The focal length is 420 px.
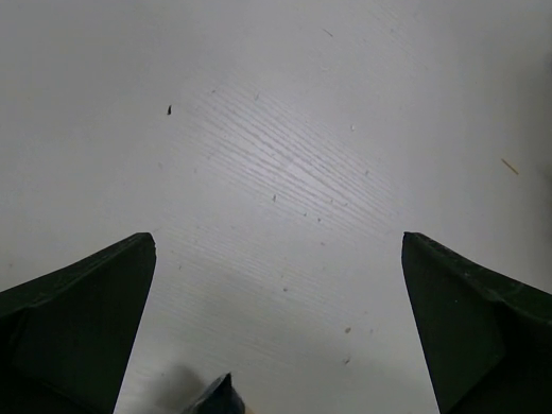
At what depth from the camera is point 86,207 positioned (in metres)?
0.277

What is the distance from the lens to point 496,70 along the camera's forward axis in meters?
0.417

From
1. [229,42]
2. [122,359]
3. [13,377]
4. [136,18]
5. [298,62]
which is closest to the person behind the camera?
[13,377]

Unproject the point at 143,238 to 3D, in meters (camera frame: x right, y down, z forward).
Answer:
(-0.046, 0.011, 0.147)

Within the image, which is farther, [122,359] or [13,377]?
[122,359]

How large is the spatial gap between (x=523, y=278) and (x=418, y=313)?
0.378 m

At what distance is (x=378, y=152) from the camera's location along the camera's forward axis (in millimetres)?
363

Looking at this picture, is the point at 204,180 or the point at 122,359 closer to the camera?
the point at 122,359

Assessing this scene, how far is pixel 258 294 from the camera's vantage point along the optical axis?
0.323 meters

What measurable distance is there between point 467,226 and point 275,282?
0.684 ft

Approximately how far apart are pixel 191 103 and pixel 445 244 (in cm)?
26.6

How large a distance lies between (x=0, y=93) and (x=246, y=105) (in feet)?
0.522

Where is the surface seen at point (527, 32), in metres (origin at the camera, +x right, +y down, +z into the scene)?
(0.275, -0.191, 0.436)

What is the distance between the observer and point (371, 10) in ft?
1.178

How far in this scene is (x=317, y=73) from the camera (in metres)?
0.340

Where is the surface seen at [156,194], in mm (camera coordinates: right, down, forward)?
(-83, -9, 294)

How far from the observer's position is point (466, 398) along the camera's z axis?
0.096m

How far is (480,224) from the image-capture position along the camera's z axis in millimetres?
410

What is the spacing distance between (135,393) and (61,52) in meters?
0.233

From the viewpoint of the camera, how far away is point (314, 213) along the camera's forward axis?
340 mm

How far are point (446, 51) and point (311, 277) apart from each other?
10.02 inches

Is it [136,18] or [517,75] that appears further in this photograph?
[517,75]

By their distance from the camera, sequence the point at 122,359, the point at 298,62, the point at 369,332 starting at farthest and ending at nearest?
the point at 369,332, the point at 298,62, the point at 122,359
